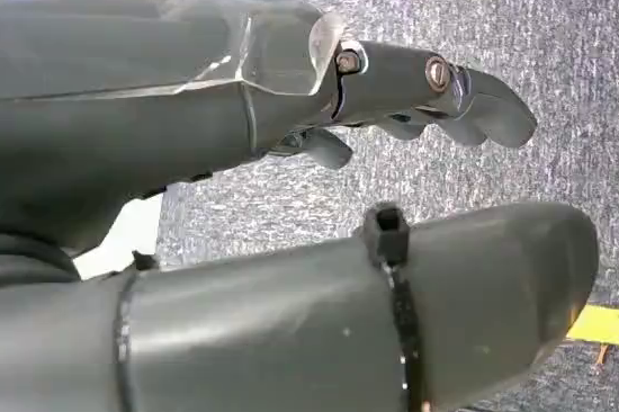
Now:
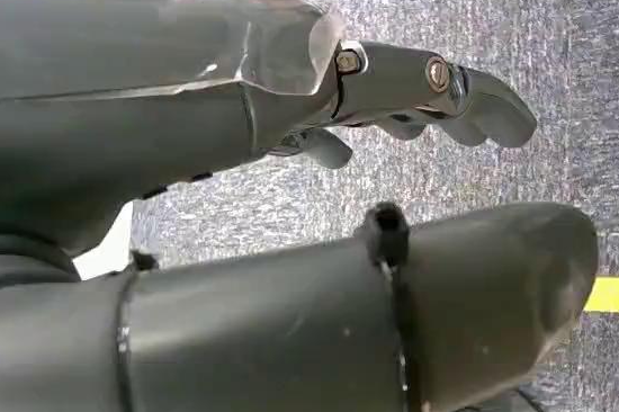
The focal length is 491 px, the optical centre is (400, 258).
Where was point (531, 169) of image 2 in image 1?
[588, 188]
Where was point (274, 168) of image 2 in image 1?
[308, 164]
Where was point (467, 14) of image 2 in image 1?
[527, 13]
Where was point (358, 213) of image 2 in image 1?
hidden
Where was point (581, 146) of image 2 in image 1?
out of view
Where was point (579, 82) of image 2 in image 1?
out of view
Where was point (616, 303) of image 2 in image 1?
out of view
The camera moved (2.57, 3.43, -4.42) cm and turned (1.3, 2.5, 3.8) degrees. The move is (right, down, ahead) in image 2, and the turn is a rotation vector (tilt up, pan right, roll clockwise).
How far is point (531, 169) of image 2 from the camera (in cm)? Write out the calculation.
Same point in image 1: (588, 188)
Lens distortion: small
With the camera's turn undone = (588, 188) rotated by (-1.3, -2.5, -3.8) degrees = (559, 189)
Disparity in x = 559 − 531 = 28 px
Pixels from centre = 559 − 400 = 159 px
Depth = (focal length × move right − pixels from centre × move ahead) ÷ disparity = (491 × 2.57 − 159 × (-4.42)) ÷ 28 = (1261.87 − (-702.78)) ÷ 28 = 1964.65 ÷ 28 = 70.2 cm
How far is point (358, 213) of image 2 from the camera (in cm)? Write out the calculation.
Same point in image 1: hidden, so can't triangulate
Estimated depth ≈ 87.4 cm
